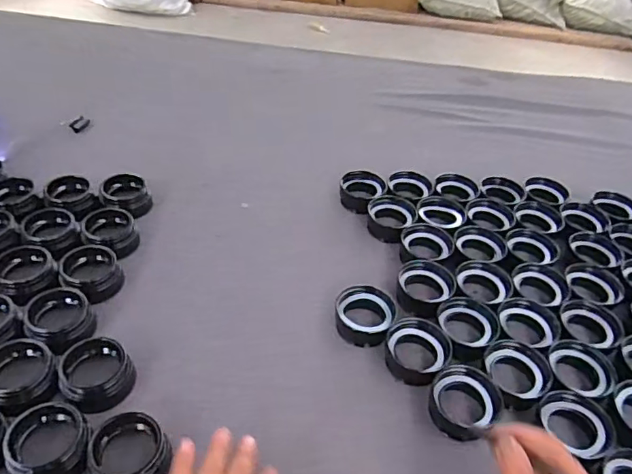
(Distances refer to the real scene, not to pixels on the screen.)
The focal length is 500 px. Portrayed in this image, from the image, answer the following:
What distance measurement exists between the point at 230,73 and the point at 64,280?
21.95 inches

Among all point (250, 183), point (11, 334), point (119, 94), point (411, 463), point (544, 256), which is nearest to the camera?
point (411, 463)

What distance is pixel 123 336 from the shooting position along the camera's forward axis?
53.4 cm

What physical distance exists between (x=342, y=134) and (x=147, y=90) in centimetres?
37.3

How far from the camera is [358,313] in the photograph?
59.5 centimetres

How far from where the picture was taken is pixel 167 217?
0.687 meters

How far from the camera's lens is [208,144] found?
2.763 feet

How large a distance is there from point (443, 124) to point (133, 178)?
1.967 feet

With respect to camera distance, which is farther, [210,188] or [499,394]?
[210,188]

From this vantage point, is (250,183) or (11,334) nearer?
(11,334)

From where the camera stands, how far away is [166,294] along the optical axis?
58.3 centimetres

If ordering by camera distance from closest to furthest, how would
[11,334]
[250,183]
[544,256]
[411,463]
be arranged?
1. [411,463]
2. [11,334]
3. [544,256]
4. [250,183]

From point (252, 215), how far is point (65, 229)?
0.238 meters

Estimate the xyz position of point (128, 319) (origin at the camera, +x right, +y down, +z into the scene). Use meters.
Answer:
(-0.207, 0.091, 0.553)

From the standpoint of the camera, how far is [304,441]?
1.525 feet

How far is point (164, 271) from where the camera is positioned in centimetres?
61.0

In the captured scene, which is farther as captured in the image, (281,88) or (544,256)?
(281,88)

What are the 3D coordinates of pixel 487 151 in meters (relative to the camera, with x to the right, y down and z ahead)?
(0.327, -0.162, 0.956)

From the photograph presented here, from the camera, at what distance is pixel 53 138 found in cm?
80.6

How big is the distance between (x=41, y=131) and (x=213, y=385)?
56.8 centimetres

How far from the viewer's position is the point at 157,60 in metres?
1.006

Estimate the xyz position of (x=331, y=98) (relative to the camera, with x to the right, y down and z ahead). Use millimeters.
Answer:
(30, -263, 954)

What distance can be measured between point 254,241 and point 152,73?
0.508 m
